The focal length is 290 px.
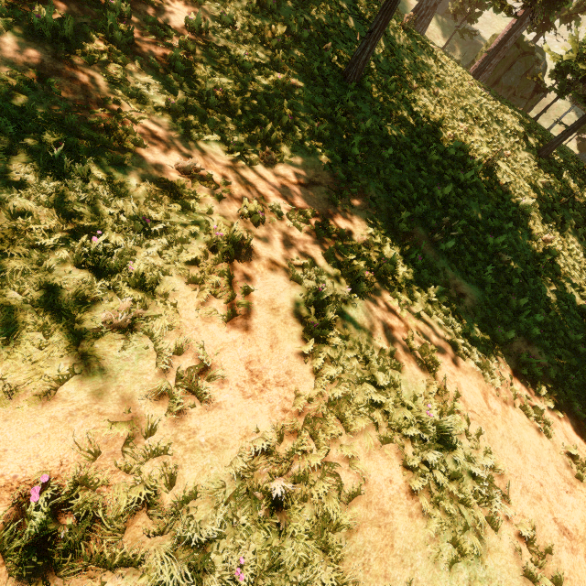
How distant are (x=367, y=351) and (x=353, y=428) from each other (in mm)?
1245

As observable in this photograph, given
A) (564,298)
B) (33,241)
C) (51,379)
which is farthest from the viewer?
(564,298)

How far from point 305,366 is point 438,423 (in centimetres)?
214

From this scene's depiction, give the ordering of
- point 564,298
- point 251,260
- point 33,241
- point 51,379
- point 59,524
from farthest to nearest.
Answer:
1. point 564,298
2. point 251,260
3. point 33,241
4. point 51,379
5. point 59,524

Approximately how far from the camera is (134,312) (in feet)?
11.3

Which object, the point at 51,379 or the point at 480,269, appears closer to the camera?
the point at 51,379

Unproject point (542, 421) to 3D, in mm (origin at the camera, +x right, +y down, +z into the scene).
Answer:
(4983, 2569, 5852)

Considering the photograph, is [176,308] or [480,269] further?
[480,269]

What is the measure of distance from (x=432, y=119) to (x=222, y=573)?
586 inches

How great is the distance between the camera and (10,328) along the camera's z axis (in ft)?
9.55

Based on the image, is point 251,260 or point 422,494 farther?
point 251,260

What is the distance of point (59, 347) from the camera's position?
9.78 feet

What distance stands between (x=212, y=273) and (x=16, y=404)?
2499 mm

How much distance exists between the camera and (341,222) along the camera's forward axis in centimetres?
692

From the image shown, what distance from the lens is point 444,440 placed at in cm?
441

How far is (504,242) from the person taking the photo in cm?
1007

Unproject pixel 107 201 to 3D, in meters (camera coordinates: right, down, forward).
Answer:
(-2.71, -1.33, 4.28)

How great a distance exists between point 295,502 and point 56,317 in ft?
10.4

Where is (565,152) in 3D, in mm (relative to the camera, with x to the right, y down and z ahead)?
(14795, -7634, 15914)

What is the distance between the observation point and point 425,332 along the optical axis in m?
5.86

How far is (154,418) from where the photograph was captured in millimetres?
2990

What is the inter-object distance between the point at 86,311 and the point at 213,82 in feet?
23.1

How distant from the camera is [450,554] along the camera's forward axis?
3535 mm
